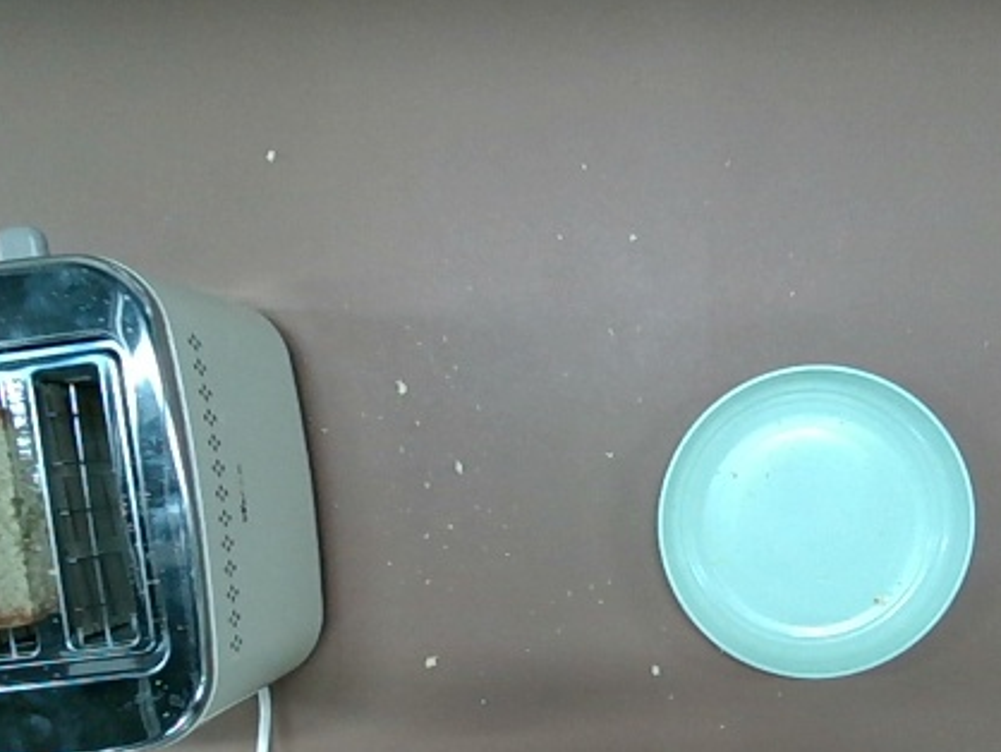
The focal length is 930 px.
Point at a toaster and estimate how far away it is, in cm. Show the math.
Pixel: (147, 398)
Edges: (60, 257), (142, 748)
Size in the image = sqrt((142 - 60)^2 + (748 - 257)^2) = 498 px
True size: about 24.2 cm
Distance = focal length * true size / size in the image = 930 * 24.2 / 498 = 45.2 cm
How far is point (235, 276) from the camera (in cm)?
61.9
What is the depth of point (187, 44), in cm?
61.2
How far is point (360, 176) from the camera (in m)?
0.611
